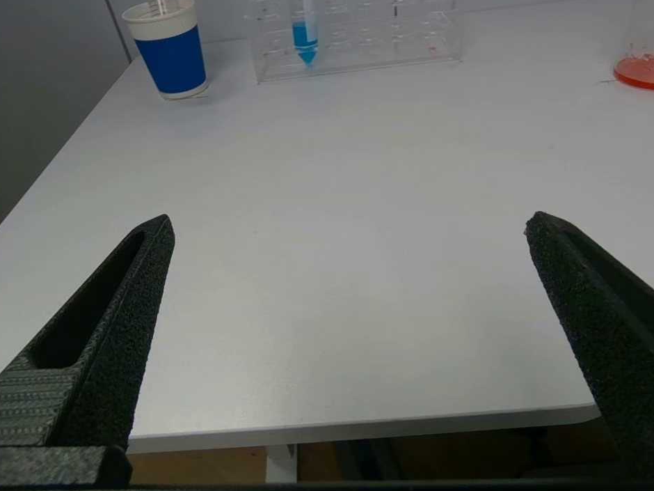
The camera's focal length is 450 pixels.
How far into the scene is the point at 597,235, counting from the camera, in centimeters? 28.5 cm
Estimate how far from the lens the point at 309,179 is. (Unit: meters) 0.366 m
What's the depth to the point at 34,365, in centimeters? 7.5 cm
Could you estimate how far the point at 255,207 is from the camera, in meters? 0.347 m
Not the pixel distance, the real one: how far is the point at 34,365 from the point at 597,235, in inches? 12.1 in
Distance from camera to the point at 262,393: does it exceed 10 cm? yep
